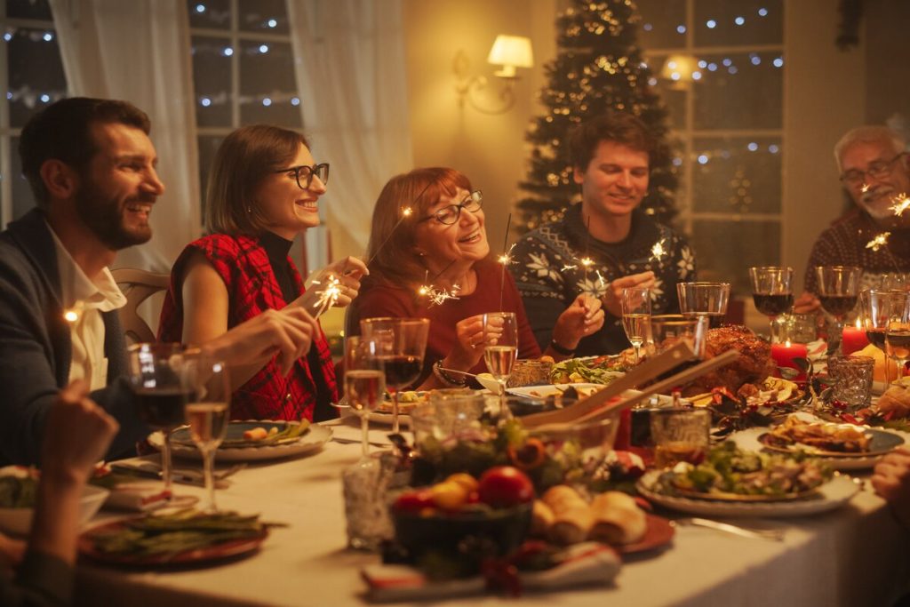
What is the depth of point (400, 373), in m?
1.786
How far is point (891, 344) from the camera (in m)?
2.455
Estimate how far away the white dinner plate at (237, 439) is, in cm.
187.6
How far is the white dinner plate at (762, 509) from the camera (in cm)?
147.5
